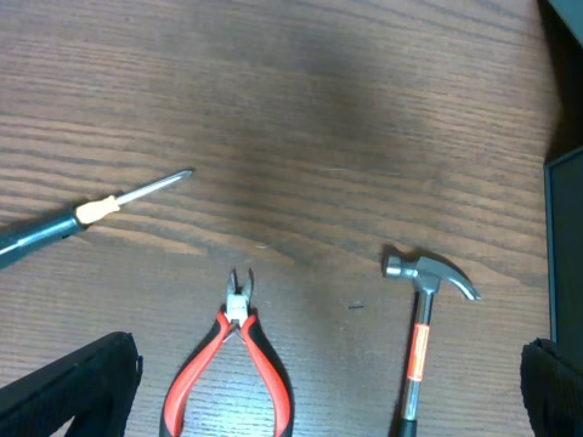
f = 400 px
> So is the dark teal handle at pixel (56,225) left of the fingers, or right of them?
The dark teal handle at pixel (56,225)? left.
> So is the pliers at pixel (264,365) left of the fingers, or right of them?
The pliers at pixel (264,365)? left.
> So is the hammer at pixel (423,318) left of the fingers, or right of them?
The hammer at pixel (423,318)? right.
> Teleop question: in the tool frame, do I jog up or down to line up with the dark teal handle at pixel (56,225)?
The gripper should go down.
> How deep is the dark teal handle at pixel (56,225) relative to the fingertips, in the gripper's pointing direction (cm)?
Looks like 14.5 cm.
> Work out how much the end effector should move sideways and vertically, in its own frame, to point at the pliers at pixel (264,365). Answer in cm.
To center the pliers at pixel (264,365) on the tool axis, the gripper moves 4.1 cm to the left and 11.6 cm down.
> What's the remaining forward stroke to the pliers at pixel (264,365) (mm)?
About 107 mm.
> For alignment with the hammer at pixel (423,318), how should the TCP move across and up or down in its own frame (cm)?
It's 6.1 cm to the right and 10.2 cm down.
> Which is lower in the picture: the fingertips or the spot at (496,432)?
In the picture, the spot at (496,432) appears lower than the fingertips.
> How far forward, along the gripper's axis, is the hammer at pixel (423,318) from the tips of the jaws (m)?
Roughly 0.134 m ahead of the tips.
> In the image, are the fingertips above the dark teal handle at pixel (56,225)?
No.
